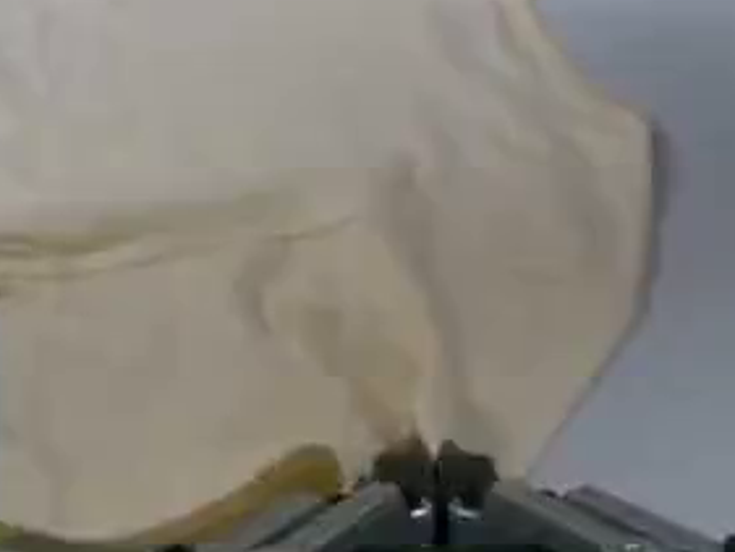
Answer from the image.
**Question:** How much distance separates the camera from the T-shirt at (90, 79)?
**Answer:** 39.6 cm

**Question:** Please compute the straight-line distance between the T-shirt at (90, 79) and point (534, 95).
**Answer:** 20.2 cm

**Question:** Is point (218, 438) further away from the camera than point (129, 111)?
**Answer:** No

